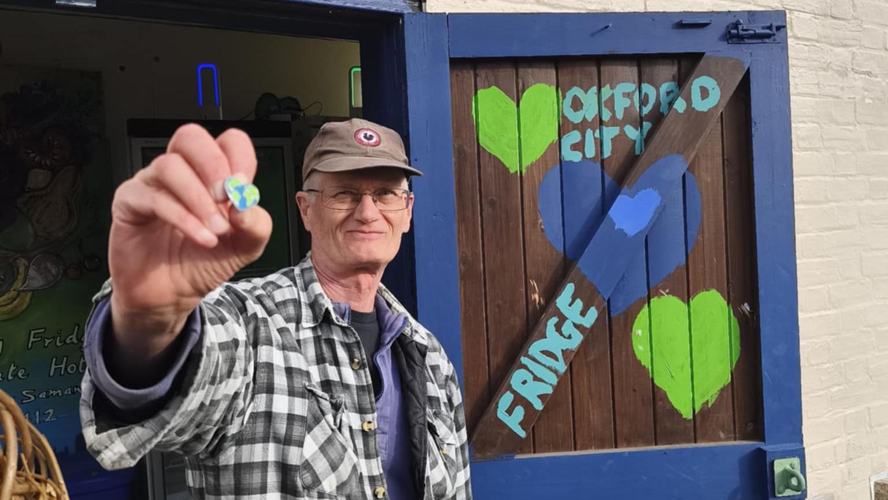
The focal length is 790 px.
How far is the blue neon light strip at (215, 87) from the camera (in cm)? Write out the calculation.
Edges: (201, 63), (203, 107)
Physical size ~ 22.8 cm
Size in pixels = sqrt((203 - 201)**2 + (107 - 63)**2) = 44 px
Depth = focal length * physical size / size in pixels = 790 * 22.8 / 44 = 409.4 cm
